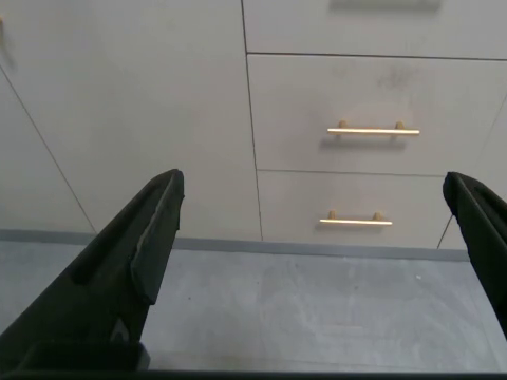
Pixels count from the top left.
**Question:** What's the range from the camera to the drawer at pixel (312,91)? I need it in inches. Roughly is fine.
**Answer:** Around 22 inches

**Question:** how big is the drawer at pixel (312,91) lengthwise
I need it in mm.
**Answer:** Around 394 millimeters

